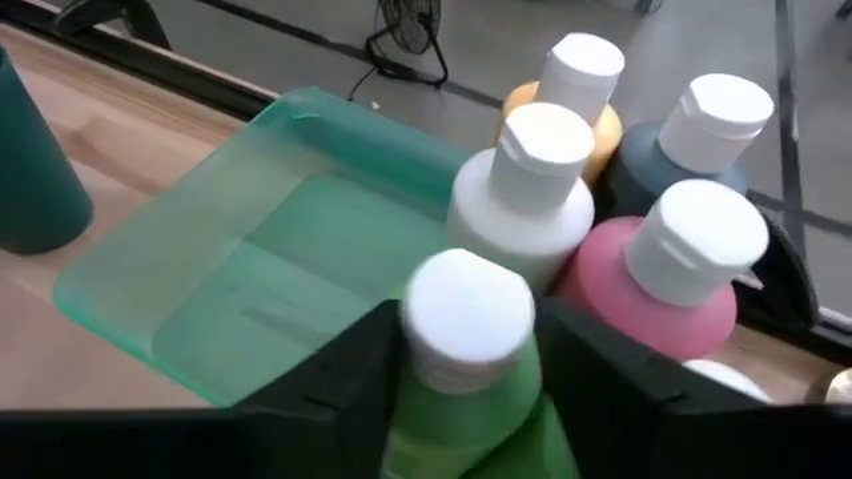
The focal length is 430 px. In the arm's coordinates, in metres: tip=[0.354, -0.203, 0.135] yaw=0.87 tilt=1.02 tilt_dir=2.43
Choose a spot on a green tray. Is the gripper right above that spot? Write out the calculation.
Green tray: pixel (288, 234)
Where the gripper would land: (476, 312)
Offset right in the image ≈ -0.108 m
Offset up in the image ≈ 0.129 m
Image right, in the arm's axes = (cos(yaw), sin(yaw)) = (cos(0.87), sin(0.87)) = (0.645, 0.764)
Image up, in the arm's axes = (-sin(yaw), cos(yaw)) = (-0.764, 0.645)
Move = offset right × image right + offset up × image up = -0.108 × (0.645, 0.764) + 0.129 × (-0.764, 0.645) = (-0.168, 0.001) m
Goal = tip + move = (0.354, -0.203) + (-0.168, 0.001) = (0.186, -0.202) m
Length of the move = √((-0.168)² + 0.001²) = 0.168 m
Lined up (within 0.02 m)? 0.168 ≥ 0.02, so no
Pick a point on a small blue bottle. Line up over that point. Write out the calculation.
Small blue bottle: pixel (687, 148)
Where the gripper would land: (476, 312)
Offset right in the image ≈ 0.078 m
Offset up in the image ≈ 0.066 m
Image right, in the arm's axes = (cos(yaw), sin(yaw)) = (cos(0.87), sin(0.87)) = (0.645, 0.764)
Image up, in the arm's axes = (-sin(yaw), cos(yaw)) = (-0.764, 0.645)
Move = offset right × image right + offset up × image up = 0.078 × (0.645, 0.764) + 0.066 × (-0.764, 0.645) = (0.000, 0.102) m
Goal = tip + move = (0.354, -0.203) + (0.000, 0.102) = (0.354, -0.101) m
Length of the move = √(0.000² + 0.102²) = 0.102 m
Already lined up (within 0.02 m)? 0.102 ≥ 0.02, so no
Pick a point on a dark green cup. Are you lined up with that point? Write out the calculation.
Dark green cup: pixel (45, 201)
Where the gripper would land: (476, 312)
Offset right in the image ≈ -0.234 m
Offset up in the image ≈ 0.114 m
Image right, in the arm's axes = (cos(yaw), sin(yaw)) = (cos(0.87), sin(0.87)) = (0.645, 0.764)
Image up, in the arm's axes = (-sin(yaw), cos(yaw)) = (-0.764, 0.645)
Move = offset right × image right + offset up × image up = -0.234 × (0.645, 0.764) + 0.114 × (-0.764, 0.645) = (-0.238, -0.105) m
Goal = tip + move = (0.354, -0.203) + (-0.238, -0.105) = (0.116, -0.308) m
Length of the move = √((-0.238)² + (-0.105)²) = 0.260 m
Lined up (within 0.02 m)? 0.260 ≥ 0.02, so no
